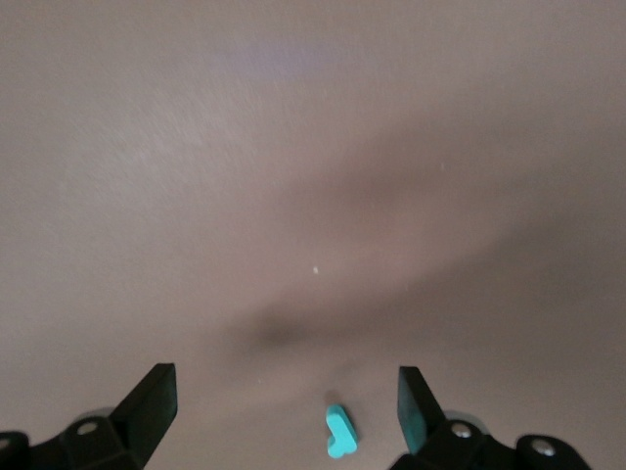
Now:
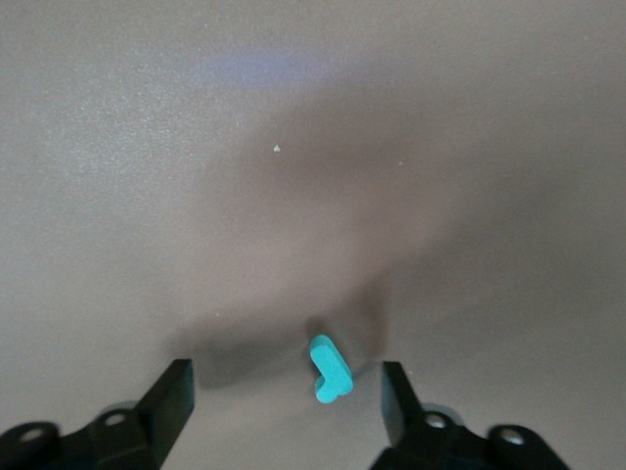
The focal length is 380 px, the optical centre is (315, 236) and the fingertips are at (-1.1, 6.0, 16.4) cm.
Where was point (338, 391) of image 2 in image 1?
[345, 449]
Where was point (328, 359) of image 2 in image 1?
[339, 425]
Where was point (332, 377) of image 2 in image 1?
[341, 438]
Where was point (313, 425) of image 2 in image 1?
out of view
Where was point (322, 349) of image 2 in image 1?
[335, 416]
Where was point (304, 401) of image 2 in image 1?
[317, 453]
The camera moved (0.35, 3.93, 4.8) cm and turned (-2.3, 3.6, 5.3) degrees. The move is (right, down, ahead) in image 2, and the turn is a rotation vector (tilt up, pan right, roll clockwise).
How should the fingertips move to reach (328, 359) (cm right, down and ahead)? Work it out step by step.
Same point in image 1: (339, 425)
Lens distortion: small
With the camera's turn undone = (339, 425) rotated by (2.3, -3.6, -5.3) degrees = (331, 404)
Disparity in y = 404 - 359 = 45 px
Pixels from centre = 404 - 236 = 168 px
Depth = (focal length * move down - pixels from centre * move ahead) / disparity = (380 * 3.93 - 168 * 4.8) / 45 = (1493.4 - 806.4) / 45 = 687 / 45 = 15.3 cm
Right of the camera = (x - centre x) * depth / focal length = (328 - 315) * 15.3 / 380 = 0.5 cm
Down from the camera = (y - centre y) * depth / focal length = (359 - 236) * 15.3 / 380 = 5.0 cm
From the fingertips = (right, down, depth) - fingertips = (0.5, 5.0, 15.3) - (-1.1, 6.0, 16.4) = (1.6, -1.0, -1.1) cm
Between the fingers? maybe
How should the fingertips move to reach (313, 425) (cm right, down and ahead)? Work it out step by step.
Same point in image 1: out of view, so can't triangulate
Estimated depth: about 16.5 cm
Right of the camera = (x - centre x) * depth / focal length = (313 - 315) * 16.5 / 380 = -0.1 cm
Down from the camera = (y - centre y) * depth / focal length = (425 - 236) * 16.5 / 380 = 8.2 cm
From the fingertips = (right, down, depth) - fingertips = (-0.1, 8.2, 16.5) - (-1.1, 6.0, 16.4) = (1.0, 2.2, 0.1) cm
Between the fingers? no
